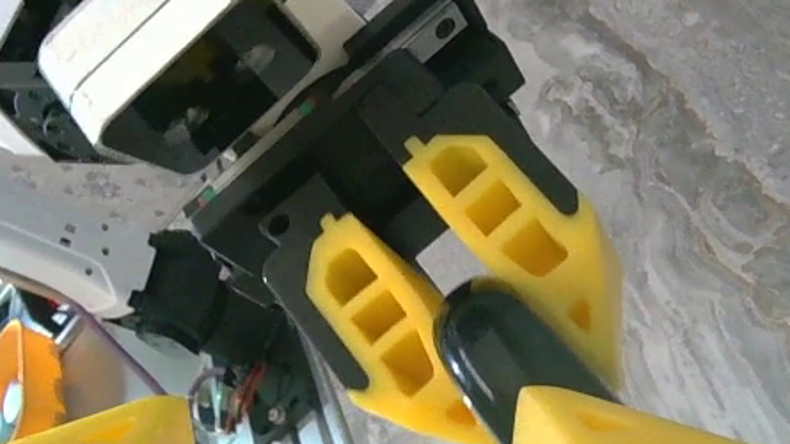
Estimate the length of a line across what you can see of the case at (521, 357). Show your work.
Physical size ≈ 2.1 cm
Edges: (469, 404), (553, 330)
Apparent size = sqrt((553 - 469)^2 + (404 - 330)^2) = 112 px
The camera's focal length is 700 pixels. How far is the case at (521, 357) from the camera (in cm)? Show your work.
Distance from the camera = focal length * physical size / apparent size = 700 * 2.1 / 112 = 13.1 cm
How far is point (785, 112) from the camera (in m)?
0.37
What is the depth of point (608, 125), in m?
0.46
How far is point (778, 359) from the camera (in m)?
0.32
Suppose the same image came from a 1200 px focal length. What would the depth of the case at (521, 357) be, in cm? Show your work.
Distance from the camera = focal length * physical size / apparent size = 1200 * 2.1 / 112 = 22.5 cm
